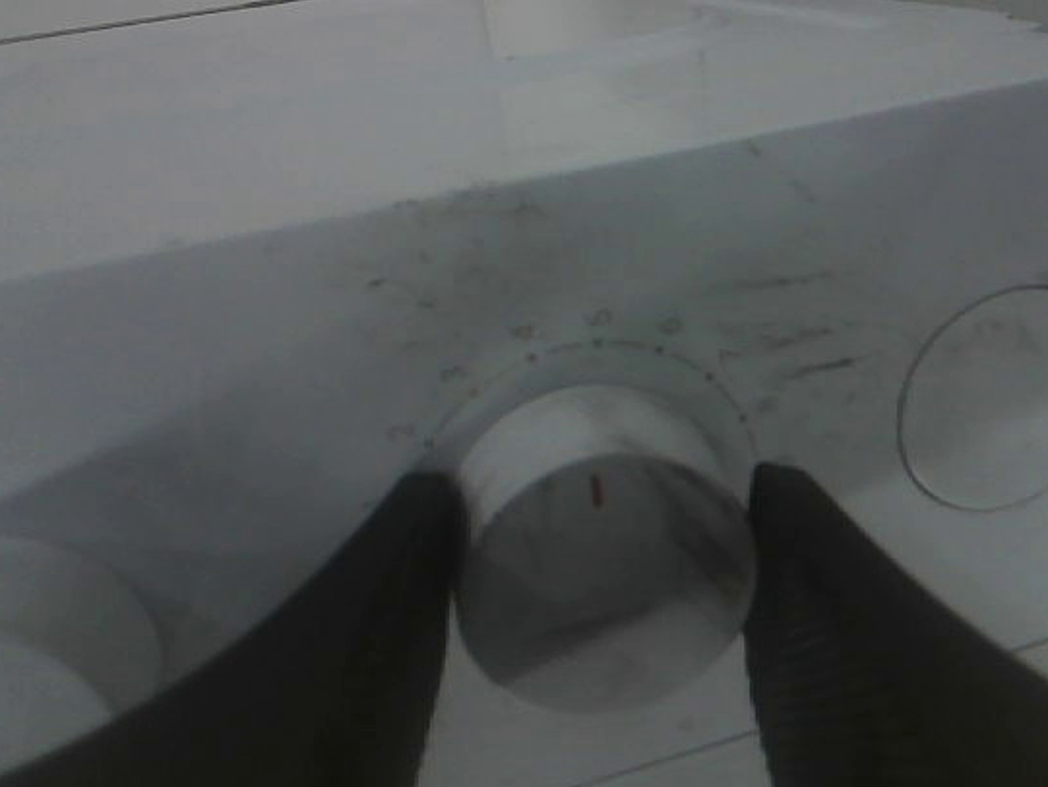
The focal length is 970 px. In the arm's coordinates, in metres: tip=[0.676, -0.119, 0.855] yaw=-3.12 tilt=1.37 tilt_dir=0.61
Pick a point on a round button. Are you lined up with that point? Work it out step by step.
Round button: pixel (1004, 398)
Spot straight below the gripper: (594, 541)
Error right in the image ≈ -0.009 m (as if seen from straight overhead; perspective puts the point's pixel right of the landing spot)
Error up in the image ≈ -0.006 m (as if seen from straight overhead; perspective puts the point's pixel above the landing spot)
Image right, in the arm's axes = (cos(yaw), sin(yaw)) = (cos(-3.12), sin(-3.12)) = (-1.000, -0.022)
Image up, in the arm's axes = (-sin(yaw), cos(yaw)) = (0.022, -1.000)
Move = error right × image right + error up × image up = -0.009 × (-1.000, -0.022) + (-0.006) × (0.022, -1.000) = (0.009, 0.006) m
Target = tip + move = (0.676, -0.119) + (0.009, 0.006) = (0.685, -0.113) m
Distance to move = √(0.009² + 0.006²) = 0.011 m
Lined up (within 0.02 m)? 0.011 < 0.02, so yes
